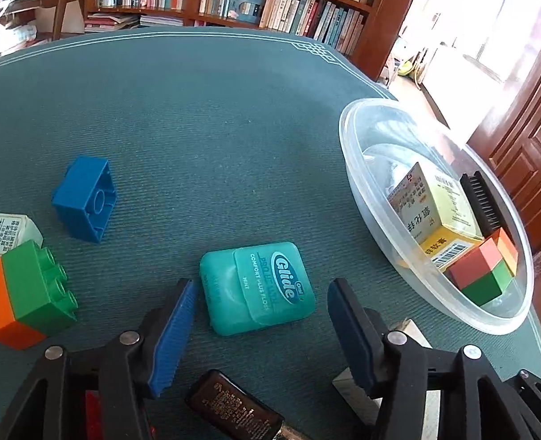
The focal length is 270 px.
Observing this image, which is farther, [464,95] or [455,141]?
[464,95]

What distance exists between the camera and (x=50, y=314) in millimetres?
77

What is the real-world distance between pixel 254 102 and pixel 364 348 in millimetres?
216

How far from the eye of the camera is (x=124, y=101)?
190 mm

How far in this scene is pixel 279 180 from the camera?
17.8 centimetres

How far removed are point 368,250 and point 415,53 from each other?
4160mm

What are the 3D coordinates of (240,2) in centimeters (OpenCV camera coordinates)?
(-12.5, -97.1, 93.5)

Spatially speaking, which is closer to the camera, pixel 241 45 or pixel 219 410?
pixel 219 410

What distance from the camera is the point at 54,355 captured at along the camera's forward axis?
56mm

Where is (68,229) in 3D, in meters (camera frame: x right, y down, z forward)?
(-0.100, 0.006, 0.109)

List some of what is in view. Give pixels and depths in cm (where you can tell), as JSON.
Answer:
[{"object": "blue brick", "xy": [87, 199], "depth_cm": 10.0}, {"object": "dark green cloth", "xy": [198, 117], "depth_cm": 19.7}, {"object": "teal Glide floss case", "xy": [258, 286], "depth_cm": 11.5}, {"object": "orange-green brick", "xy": [22, 295]}]

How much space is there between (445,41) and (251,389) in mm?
4775

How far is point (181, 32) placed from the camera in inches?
12.43

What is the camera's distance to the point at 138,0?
99.7 cm

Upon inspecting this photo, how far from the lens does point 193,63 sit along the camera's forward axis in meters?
0.255

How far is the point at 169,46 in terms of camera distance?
27.6cm

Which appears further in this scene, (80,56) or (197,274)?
(80,56)

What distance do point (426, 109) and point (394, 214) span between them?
11.908 ft
